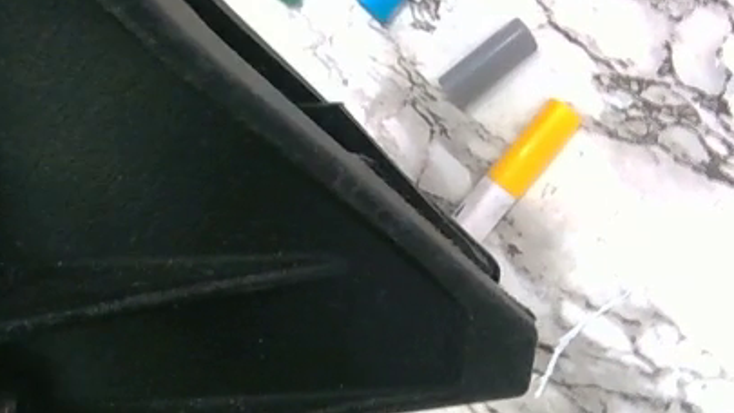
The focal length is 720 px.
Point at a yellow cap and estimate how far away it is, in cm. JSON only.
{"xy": [553, 127], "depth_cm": 21.4}
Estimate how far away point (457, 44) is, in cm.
23.1
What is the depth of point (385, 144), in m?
0.242
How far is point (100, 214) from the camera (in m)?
0.081
